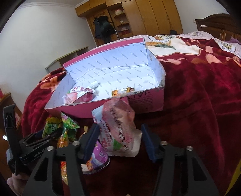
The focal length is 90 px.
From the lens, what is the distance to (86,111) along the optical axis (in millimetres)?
160

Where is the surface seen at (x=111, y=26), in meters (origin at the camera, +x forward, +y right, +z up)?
(2.366, -0.302, 2.510)

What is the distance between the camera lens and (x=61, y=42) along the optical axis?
1462 millimetres

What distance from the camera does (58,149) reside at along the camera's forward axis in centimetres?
6.3

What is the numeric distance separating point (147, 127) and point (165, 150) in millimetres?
41

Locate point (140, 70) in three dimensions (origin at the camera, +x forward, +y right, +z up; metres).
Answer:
(0.243, 0.054, 0.085)

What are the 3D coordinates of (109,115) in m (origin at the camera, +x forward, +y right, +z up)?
(0.101, -0.013, -0.015)

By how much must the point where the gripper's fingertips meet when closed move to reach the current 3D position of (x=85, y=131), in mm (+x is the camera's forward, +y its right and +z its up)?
(16, -61, -15)

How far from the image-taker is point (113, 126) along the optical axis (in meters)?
0.10

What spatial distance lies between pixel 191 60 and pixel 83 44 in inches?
115.11

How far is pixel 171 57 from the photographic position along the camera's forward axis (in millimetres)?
273

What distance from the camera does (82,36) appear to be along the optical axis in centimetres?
219.2

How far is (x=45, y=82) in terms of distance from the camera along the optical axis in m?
0.37

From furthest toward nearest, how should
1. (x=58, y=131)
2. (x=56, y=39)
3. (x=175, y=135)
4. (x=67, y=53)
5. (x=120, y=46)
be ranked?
(x=67, y=53) → (x=56, y=39) → (x=120, y=46) → (x=58, y=131) → (x=175, y=135)

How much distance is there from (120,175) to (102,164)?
0.094ft

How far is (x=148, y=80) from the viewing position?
0.20m

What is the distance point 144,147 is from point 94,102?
9.6 cm

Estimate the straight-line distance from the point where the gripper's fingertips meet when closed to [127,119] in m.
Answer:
0.03

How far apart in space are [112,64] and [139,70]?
85 mm

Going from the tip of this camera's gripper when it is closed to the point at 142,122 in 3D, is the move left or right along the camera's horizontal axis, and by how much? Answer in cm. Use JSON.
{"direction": "right", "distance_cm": 3.4}

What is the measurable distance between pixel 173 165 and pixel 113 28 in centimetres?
353.2

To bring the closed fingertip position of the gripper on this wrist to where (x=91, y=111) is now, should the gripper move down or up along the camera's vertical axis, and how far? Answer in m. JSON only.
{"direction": "up", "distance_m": 0.020}

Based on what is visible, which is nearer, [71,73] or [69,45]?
[71,73]

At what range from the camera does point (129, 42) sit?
202 millimetres

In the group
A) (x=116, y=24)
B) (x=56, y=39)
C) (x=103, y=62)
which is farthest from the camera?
(x=116, y=24)

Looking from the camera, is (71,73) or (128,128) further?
(71,73)

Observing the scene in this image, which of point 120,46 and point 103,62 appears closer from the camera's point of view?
point 120,46
